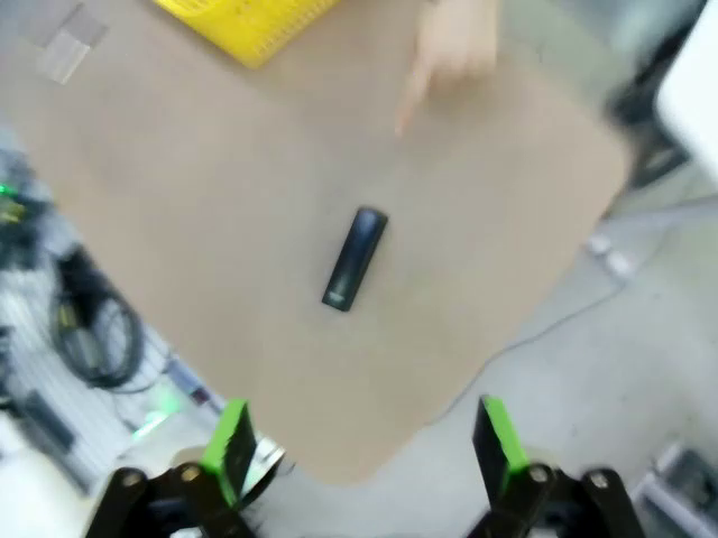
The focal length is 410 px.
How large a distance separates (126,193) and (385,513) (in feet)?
4.746

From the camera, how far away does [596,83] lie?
4.396 feet

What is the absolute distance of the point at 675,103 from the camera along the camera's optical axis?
0.449 metres

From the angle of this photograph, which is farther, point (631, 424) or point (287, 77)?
point (631, 424)

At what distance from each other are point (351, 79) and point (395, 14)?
0.121 metres

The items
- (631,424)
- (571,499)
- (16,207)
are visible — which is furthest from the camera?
(631,424)

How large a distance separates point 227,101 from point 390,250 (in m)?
0.290

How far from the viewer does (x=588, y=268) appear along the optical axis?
1340 millimetres

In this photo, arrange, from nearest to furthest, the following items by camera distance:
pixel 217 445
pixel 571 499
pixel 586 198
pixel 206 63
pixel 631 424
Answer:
pixel 571 499
pixel 217 445
pixel 586 198
pixel 206 63
pixel 631 424

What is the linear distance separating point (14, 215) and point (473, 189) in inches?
35.46

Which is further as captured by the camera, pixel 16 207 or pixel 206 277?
pixel 16 207

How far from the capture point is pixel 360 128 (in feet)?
1.526

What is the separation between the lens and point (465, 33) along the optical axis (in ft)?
1.200

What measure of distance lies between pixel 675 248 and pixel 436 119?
1.476 metres

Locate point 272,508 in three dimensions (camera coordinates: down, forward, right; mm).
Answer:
(925, 1437, -353)

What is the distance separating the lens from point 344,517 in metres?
1.417

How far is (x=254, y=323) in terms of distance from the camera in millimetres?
473

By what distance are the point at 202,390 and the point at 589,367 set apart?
1.349 metres

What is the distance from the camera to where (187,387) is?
0.617m

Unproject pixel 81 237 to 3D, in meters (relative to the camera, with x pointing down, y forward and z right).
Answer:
(-0.062, 0.494, -0.406)

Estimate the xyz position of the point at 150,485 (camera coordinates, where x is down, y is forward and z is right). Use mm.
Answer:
(53, 85, -53)

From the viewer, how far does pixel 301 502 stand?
1427 mm
